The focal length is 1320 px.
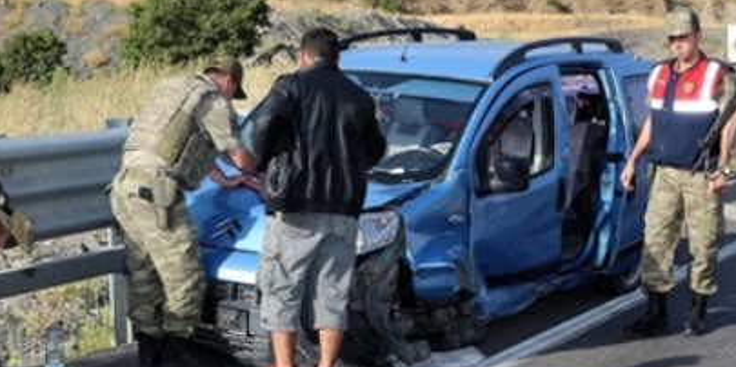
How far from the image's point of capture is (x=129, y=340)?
7.72 metres

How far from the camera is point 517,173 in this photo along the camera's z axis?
751 centimetres

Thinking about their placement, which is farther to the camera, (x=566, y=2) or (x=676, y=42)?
(x=566, y=2)

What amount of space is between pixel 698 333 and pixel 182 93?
3453 millimetres

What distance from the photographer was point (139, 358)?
7.09 metres

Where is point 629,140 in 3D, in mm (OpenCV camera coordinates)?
(1736, -283, 8757)

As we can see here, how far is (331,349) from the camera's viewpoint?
6.52m

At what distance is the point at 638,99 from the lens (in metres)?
9.29

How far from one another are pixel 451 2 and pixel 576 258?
212 feet

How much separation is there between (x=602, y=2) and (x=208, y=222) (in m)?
72.5

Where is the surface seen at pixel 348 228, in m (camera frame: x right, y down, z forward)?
(-0.10, 0.22, 6.45)

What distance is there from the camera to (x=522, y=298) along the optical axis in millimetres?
7965

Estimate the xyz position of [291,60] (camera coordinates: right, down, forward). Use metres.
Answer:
(-1.49, -2.40, 25.89)

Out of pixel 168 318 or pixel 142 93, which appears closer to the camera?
pixel 168 318

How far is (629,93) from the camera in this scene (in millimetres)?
9134

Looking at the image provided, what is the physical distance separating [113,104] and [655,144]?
7803 mm

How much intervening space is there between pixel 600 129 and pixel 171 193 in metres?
3.41

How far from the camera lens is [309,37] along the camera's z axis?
256 inches

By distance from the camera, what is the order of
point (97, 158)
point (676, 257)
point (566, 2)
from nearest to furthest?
1. point (97, 158)
2. point (676, 257)
3. point (566, 2)

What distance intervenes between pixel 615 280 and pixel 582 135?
1020 mm

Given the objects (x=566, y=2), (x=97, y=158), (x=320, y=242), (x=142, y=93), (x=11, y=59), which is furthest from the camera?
(x=566, y=2)

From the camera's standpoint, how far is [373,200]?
7.10 m
